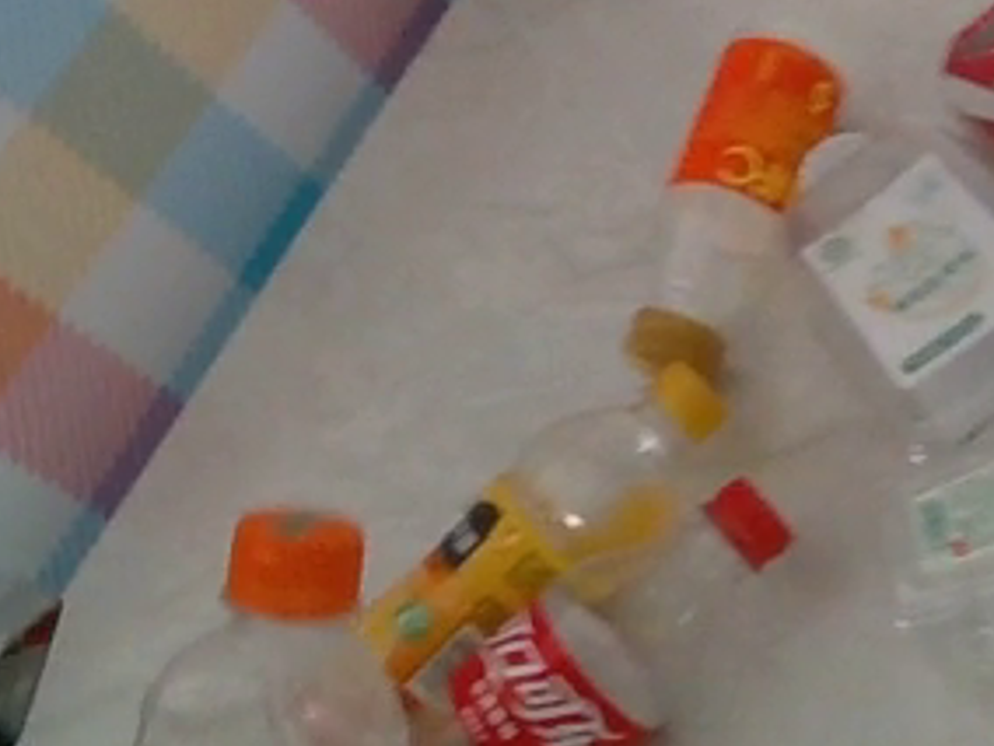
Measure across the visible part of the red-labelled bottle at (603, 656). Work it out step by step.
Real size: about 5.9 cm
Endpoints: (548, 595), (663, 722)
Apparent size = sqrt((663 - 548)^2 + (722 - 595)^2) = 171 px
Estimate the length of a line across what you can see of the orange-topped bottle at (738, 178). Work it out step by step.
Real size: about 15.3 cm
Endpoints: (656, 370), (797, 42)
Apparent size = sqrt((797 - 656)^2 + (370 - 42)^2) = 357 px
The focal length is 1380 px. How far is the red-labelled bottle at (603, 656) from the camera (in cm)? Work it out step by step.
Distance from the camera = focal length * real size / apparent size = 1380 * 5.9 / 171 = 47.6 cm
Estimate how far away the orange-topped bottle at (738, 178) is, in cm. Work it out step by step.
Distance from the camera = focal length * real size / apparent size = 1380 * 15.3 / 357 = 59.1 cm
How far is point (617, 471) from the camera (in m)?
0.515
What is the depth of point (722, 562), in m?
0.475
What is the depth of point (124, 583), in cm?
75.9
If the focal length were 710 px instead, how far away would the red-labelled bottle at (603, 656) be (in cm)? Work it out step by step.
Distance from the camera = focal length * real size / apparent size = 710 * 5.9 / 171 = 24.5 cm
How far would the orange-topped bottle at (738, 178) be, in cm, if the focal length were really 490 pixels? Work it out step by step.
Distance from the camera = focal length * real size / apparent size = 490 * 15.3 / 357 = 21.0 cm
